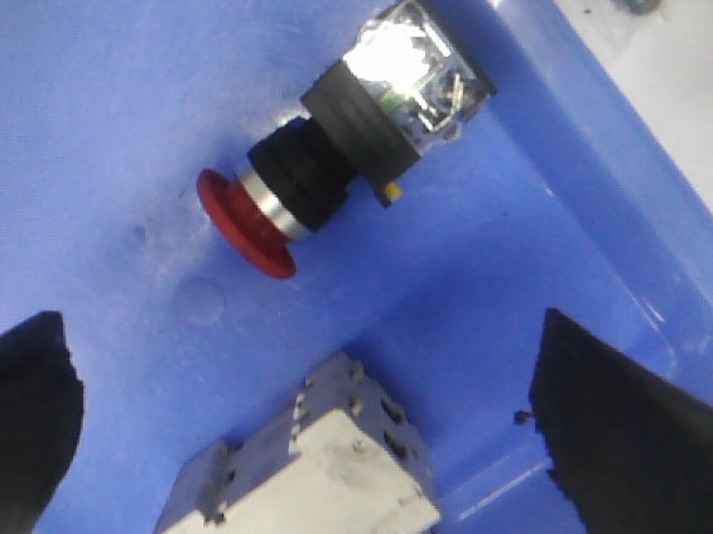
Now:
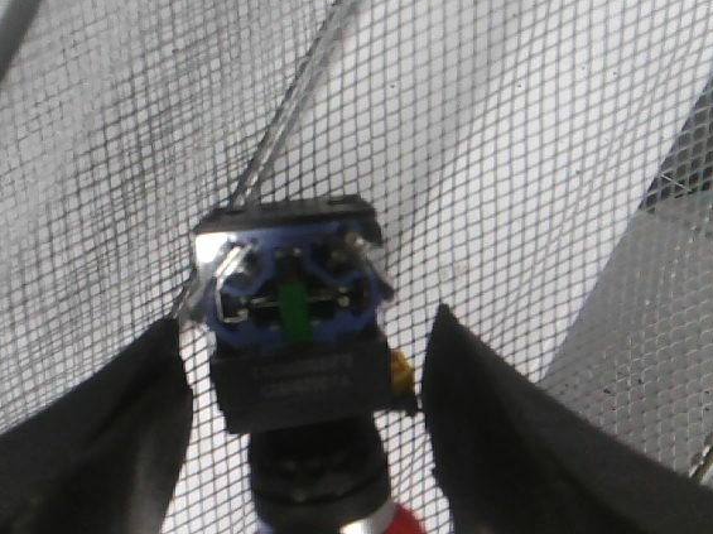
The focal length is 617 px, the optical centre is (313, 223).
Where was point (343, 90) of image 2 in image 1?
out of view
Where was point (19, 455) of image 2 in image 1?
on the gripper
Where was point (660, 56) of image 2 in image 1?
out of view
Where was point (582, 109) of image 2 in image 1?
out of view
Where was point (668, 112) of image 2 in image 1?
out of view
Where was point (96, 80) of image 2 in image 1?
out of view
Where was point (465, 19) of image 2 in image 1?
out of view
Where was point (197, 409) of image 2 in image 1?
out of view
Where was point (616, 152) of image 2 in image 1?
out of view
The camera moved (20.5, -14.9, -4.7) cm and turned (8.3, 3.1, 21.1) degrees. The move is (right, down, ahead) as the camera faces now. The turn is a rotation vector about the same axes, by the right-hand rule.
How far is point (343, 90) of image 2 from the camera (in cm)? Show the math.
Match in image 1: out of view, so can't triangulate
Depth by eye ≈ 22.6 cm
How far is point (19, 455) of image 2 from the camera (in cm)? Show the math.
Match in image 1: it moves with the camera, so can't triangulate
Depth by eye ≈ 7.4 cm
